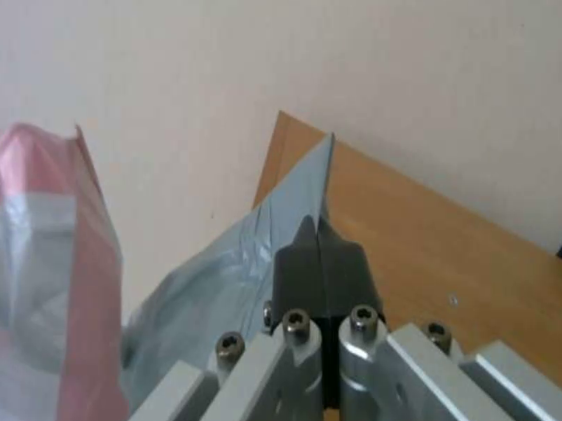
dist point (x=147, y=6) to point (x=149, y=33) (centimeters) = 2.0
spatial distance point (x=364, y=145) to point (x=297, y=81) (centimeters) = 9.3
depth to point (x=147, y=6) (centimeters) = 35.8
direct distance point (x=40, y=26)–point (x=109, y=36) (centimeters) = 7.8
